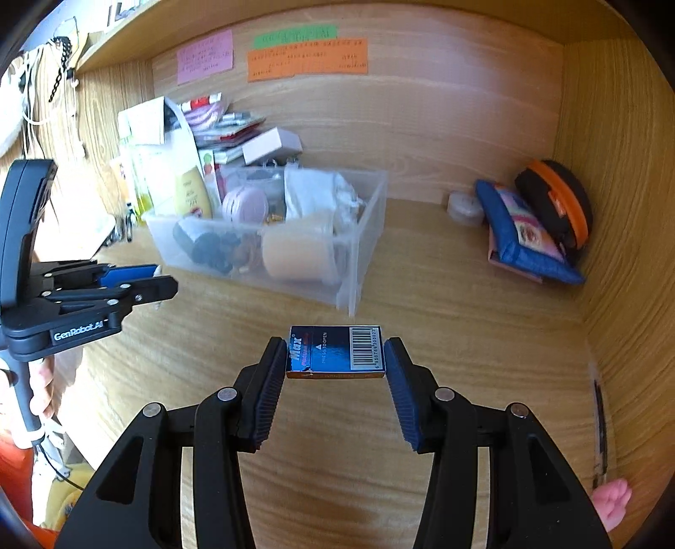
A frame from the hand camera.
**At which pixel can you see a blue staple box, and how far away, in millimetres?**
(336,353), 118 millimeters

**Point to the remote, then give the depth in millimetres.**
I can't tell, because I don't see any remote.

